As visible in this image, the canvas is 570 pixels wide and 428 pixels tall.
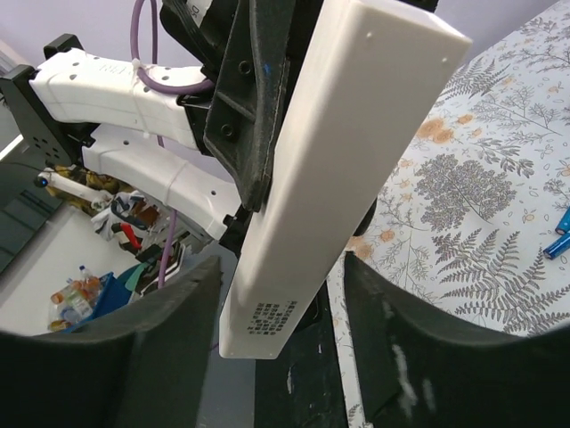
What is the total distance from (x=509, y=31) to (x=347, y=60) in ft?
2.364

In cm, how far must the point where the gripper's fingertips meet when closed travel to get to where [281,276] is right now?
2.7

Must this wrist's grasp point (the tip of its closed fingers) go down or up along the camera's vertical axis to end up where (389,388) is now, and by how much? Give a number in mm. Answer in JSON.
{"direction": "down", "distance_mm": 22}

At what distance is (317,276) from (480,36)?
68.4 centimetres

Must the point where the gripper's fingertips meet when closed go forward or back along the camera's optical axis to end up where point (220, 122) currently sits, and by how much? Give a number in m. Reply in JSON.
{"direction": "forward", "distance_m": 0.019}

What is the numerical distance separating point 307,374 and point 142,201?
0.833 m

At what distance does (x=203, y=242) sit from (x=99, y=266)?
76.54 inches

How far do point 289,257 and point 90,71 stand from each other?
325mm

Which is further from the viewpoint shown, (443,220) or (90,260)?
(90,260)

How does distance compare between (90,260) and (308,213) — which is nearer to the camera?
(308,213)

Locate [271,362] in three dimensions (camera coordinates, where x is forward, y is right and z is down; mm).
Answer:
(451, -18, 186)

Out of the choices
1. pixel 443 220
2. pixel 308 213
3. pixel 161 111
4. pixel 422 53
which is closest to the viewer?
pixel 422 53

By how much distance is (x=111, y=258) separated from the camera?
247.8 centimetres

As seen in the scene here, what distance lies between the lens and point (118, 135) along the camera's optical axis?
0.416m

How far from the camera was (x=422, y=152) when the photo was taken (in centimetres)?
52.9

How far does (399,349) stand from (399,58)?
2.49 inches

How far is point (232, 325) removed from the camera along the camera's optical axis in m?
0.141

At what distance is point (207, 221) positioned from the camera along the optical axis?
441 millimetres

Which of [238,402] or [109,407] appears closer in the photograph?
[109,407]

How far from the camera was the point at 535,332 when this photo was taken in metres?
0.283

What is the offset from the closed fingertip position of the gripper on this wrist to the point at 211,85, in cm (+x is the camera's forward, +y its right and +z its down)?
(14.6, -6.1, -13.1)

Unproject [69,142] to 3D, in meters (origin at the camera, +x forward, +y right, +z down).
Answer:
(0.395, -0.245, -0.086)

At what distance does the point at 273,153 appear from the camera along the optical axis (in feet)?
0.362

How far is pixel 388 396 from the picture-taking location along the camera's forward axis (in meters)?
0.085

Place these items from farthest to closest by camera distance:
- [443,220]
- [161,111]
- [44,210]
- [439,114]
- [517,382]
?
[44,210] > [439,114] > [443,220] > [161,111] > [517,382]

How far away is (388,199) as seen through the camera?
0.510 meters

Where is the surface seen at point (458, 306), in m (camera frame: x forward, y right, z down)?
(0.339, 0.169, 0.086)
